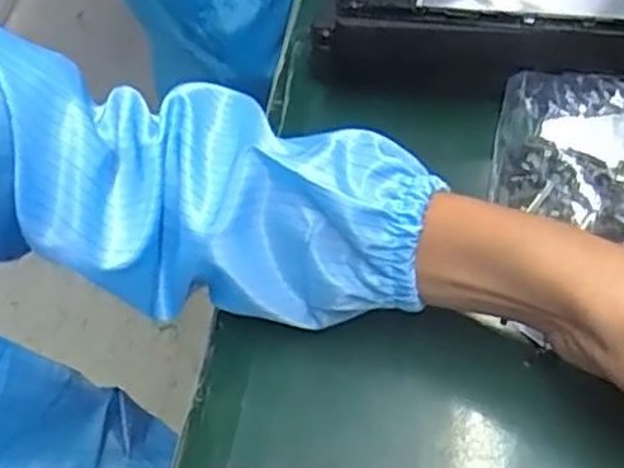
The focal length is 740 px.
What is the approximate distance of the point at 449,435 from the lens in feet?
1.060

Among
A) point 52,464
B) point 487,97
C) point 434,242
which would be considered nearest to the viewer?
point 434,242

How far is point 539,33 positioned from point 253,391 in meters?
0.241

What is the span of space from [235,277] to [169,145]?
2.73 inches

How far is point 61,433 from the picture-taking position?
0.389 meters

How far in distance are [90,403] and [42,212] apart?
0.145 metres

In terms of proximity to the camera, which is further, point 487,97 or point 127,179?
point 487,97

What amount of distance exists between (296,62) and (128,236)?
190 mm

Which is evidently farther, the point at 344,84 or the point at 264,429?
the point at 344,84

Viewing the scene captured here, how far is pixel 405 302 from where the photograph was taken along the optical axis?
32.8 centimetres

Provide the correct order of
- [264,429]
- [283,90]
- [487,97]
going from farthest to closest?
[283,90] > [487,97] > [264,429]

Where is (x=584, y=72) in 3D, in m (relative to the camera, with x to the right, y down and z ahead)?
(0.150, -0.087, 0.413)

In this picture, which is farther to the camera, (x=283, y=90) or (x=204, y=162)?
(x=283, y=90)

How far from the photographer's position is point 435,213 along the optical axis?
0.307 metres

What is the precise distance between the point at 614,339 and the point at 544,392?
0.236 feet

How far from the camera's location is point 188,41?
798 millimetres

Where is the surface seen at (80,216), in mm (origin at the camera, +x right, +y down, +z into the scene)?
(-97, -6, 324)

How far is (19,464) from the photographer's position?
35.3 cm

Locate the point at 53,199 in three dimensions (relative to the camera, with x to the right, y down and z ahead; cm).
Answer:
(-10.7, -1.3, 32.2)

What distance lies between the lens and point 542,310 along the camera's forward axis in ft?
0.949

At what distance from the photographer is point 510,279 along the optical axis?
11.40 inches

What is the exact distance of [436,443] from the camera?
322mm

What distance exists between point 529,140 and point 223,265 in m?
0.192
